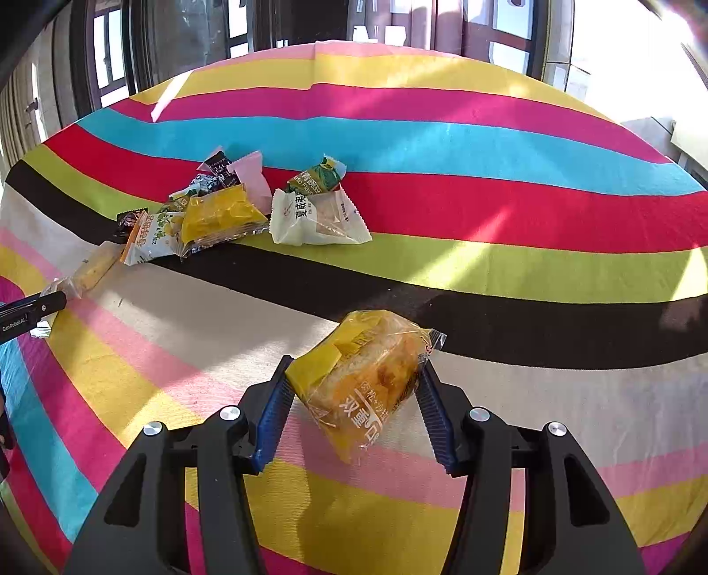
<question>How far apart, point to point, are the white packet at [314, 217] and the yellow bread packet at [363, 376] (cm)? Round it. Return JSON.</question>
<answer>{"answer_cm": 13}</answer>
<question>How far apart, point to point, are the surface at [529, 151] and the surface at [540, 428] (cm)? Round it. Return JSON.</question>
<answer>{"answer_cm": 22}</answer>
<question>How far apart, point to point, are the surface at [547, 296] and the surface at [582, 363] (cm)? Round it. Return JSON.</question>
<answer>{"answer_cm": 5}</answer>
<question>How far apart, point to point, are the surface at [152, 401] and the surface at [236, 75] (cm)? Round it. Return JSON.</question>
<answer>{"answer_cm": 38}</answer>
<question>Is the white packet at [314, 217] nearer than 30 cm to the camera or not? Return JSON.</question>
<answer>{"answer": true}</answer>
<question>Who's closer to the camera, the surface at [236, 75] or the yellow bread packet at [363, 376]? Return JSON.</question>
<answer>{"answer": "yellow bread packet at [363, 376]"}</answer>
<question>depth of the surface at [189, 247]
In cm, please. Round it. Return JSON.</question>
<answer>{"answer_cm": 19}</answer>
